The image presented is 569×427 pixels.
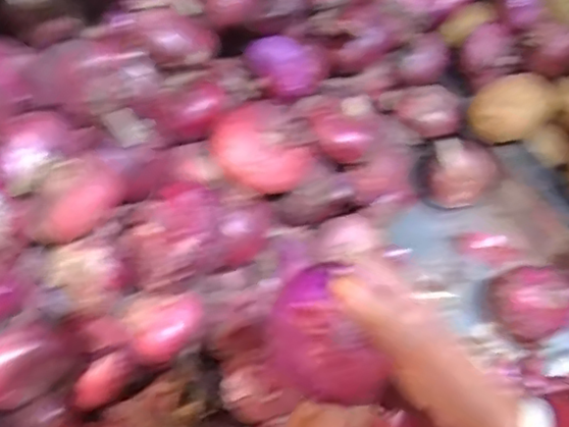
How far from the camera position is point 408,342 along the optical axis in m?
0.36

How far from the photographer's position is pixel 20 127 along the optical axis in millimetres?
565

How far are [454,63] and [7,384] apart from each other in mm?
599

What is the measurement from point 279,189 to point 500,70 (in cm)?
34.3

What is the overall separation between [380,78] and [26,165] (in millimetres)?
416

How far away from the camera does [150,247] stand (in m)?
0.52

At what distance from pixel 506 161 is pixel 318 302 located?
0.51m

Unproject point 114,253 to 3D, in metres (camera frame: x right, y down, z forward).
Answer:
(-0.136, 0.032, 0.518)

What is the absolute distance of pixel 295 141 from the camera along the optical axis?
1.988 ft

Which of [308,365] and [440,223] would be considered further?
[440,223]

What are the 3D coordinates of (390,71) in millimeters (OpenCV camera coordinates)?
(122, -164, 764)

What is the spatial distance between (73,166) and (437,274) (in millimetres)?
431

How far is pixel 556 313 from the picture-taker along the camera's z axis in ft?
2.29

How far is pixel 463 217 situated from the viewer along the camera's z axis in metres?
0.79

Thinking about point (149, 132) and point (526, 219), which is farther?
point (526, 219)

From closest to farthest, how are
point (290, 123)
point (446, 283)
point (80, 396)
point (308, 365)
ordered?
point (308, 365) → point (80, 396) → point (290, 123) → point (446, 283)

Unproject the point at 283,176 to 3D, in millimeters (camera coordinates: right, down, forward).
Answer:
(-1, -34, 607)

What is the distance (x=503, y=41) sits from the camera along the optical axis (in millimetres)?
783

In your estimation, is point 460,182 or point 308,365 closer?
point 308,365

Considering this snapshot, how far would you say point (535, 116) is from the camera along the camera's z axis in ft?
2.48

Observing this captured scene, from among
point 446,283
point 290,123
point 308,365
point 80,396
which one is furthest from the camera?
point 446,283

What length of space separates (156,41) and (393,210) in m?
0.31

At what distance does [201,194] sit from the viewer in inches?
21.07
